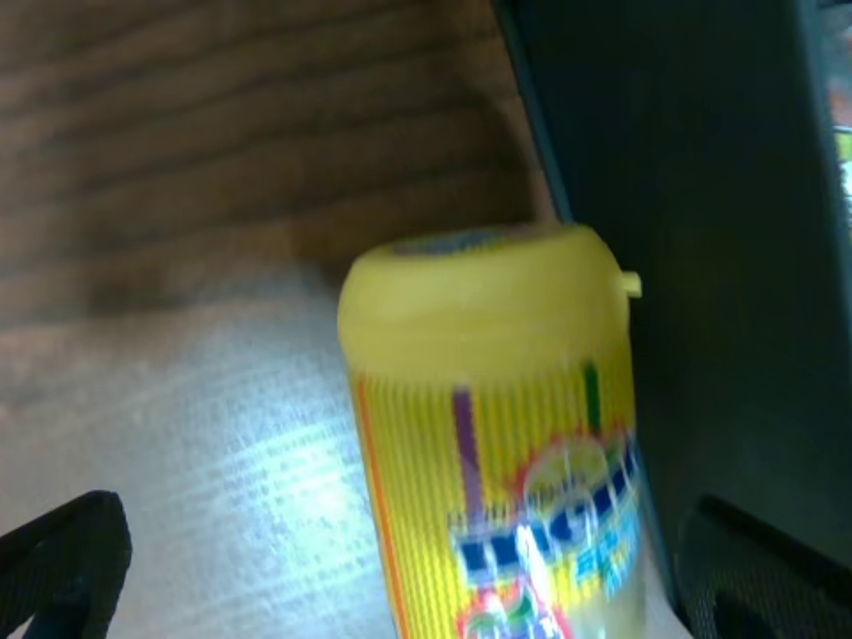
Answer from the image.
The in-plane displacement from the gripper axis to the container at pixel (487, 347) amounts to 15 millimeters right and 28 millimeters up.
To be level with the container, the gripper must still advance 11 millimeters.
